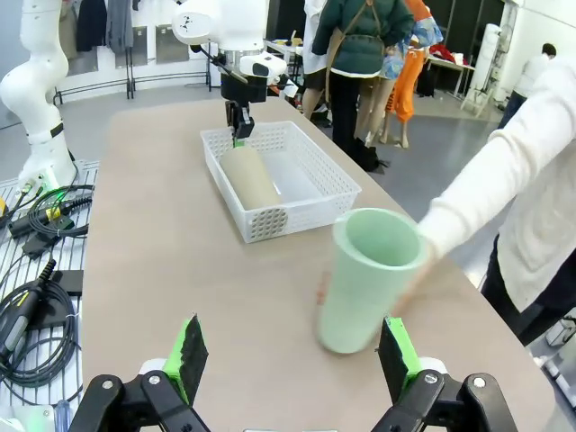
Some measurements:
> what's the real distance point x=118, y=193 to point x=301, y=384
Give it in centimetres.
49 cm
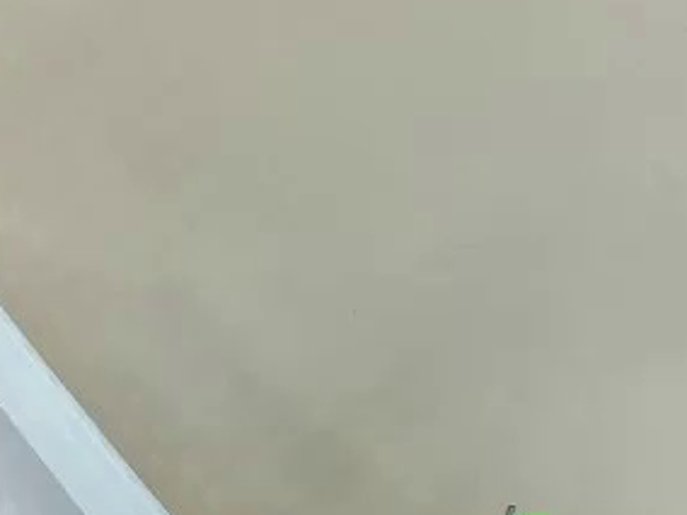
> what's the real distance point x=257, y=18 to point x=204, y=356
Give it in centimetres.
10 cm
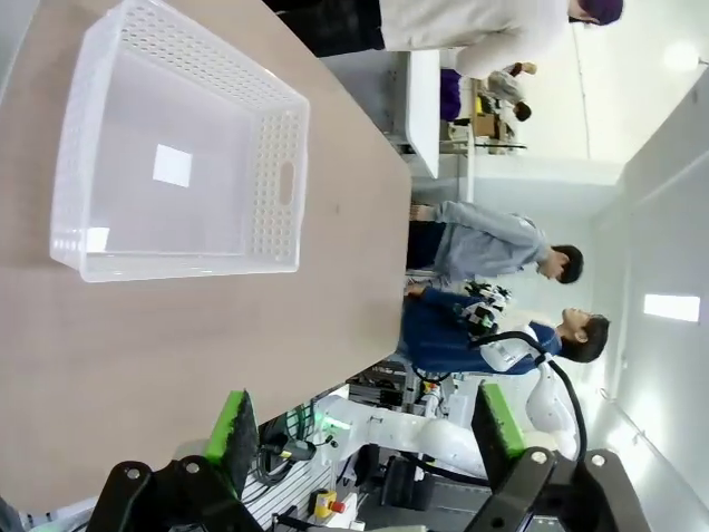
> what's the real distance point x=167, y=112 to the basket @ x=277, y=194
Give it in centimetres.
17 cm
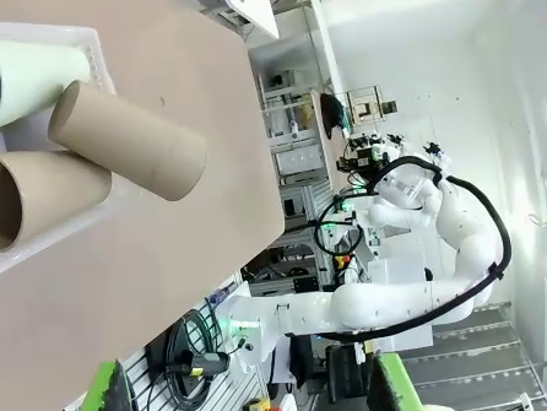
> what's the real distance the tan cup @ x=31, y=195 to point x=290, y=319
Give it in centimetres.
86 cm
